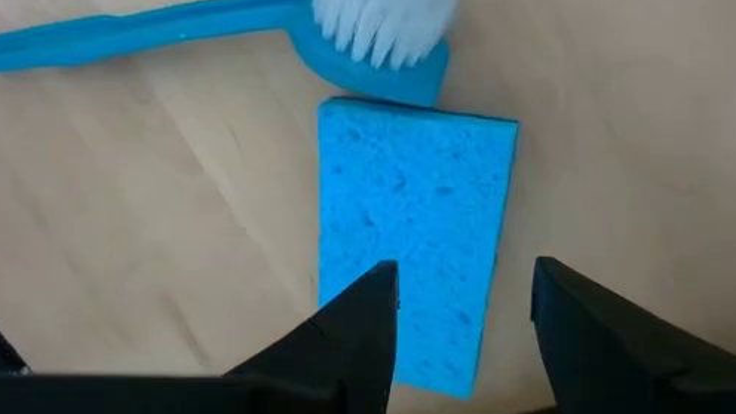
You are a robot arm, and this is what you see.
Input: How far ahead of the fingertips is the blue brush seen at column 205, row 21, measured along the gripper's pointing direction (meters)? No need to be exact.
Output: Roughly 0.06 m ahead of the tips.
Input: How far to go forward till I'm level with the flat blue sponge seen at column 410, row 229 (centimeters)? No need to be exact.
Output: 5 cm forward.
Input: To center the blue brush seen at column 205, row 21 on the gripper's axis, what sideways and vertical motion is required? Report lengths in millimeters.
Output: Go 75 mm left and 54 mm up.
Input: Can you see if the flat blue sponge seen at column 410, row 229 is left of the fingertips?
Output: yes
